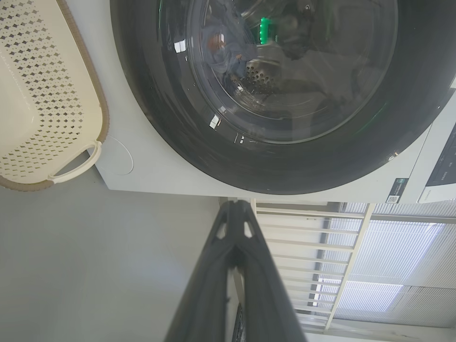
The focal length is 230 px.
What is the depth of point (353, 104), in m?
0.361
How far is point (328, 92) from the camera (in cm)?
37.7
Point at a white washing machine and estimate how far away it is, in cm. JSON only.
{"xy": [160, 178], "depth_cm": 51.9}
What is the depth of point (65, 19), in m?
0.332
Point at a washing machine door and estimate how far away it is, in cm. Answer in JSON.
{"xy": [152, 109], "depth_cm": 37.2}
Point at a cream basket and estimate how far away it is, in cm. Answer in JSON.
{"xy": [37, 71], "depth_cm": 37.8}
